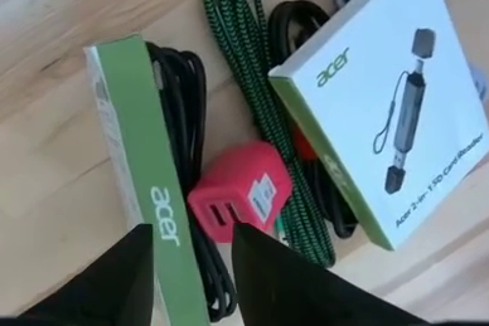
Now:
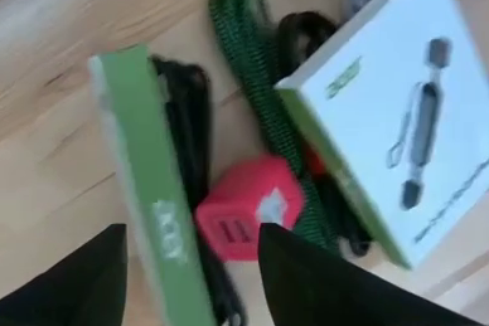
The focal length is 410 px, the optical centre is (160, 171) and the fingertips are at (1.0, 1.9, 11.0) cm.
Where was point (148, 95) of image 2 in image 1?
[146, 82]
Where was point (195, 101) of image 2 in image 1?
[188, 86]
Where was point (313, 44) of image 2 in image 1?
[304, 33]
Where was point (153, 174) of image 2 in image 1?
[148, 161]
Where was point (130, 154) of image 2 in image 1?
[125, 141]
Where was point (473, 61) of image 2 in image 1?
[458, 50]
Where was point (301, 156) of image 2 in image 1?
[291, 142]
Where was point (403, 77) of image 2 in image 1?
[390, 66]
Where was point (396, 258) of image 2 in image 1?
[378, 240]
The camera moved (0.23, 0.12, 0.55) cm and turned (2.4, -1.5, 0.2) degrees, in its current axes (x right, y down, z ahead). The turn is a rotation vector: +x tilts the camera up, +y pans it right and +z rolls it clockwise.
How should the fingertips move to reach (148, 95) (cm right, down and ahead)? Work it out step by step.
In image 1: (146, 82)
Lens distortion: small
With the camera's turn undone = (146, 82) rotated by (-2.4, 1.5, -0.2) degrees = (157, 100)
Disparity in x = 157 - 148 = 9 px, too small to triangulate
Estimated depth: about 12.0 cm
Right of the camera = (x - centre x) * depth / focal length = (148 - 160) * 12.0 / 410 = -0.4 cm
Down from the camera = (y - centre y) * depth / focal length = (95 - 171) * 12.0 / 410 = -2.2 cm
From the fingertips = (right, down, depth) - fingertips = (-0.4, -2.2, 12.0) - (1.0, 1.9, 11.0) = (-1.4, -4.1, 1.0) cm
Between the fingers? no
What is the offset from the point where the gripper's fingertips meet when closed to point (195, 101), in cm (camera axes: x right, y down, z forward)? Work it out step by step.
In image 1: (188, 86)
Lens distortion: small
With the camera's turn undone = (188, 86) rotated by (-2.4, 1.5, -0.2) degrees = (198, 103)
Disparity in x = 198 - 195 = 3 px, too small to triangulate
Estimated depth: about 18.6 cm
Right of the camera = (x - centre x) * depth / focal length = (195 - 160) * 18.6 / 410 = 1.6 cm
Down from the camera = (y - centre y) * depth / focal length = (101 - 171) * 18.6 / 410 = -3.2 cm
From the fingertips = (right, down, depth) - fingertips = (1.6, -3.2, 18.6) - (1.0, 1.9, 11.0) = (0.6, -5.1, 7.6) cm
Between the fingers? no
